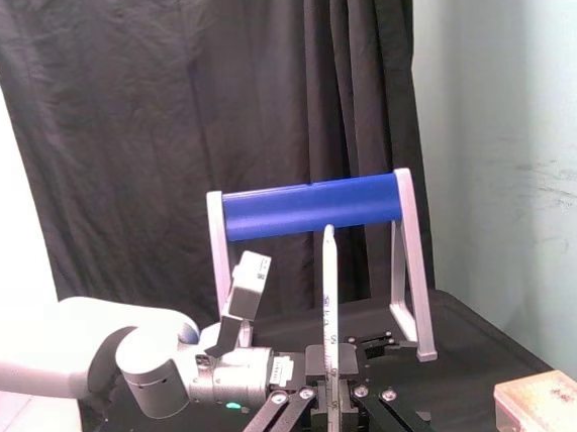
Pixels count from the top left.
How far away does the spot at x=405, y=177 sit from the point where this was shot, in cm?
Its depth is about 57.4 centimeters.
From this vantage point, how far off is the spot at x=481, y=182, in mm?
Looks like 1058 millimeters.
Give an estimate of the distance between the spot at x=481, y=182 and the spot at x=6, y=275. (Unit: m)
Best guess: 1.576 meters.
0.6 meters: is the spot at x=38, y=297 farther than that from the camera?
Yes
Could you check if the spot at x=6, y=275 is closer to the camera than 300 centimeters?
Yes
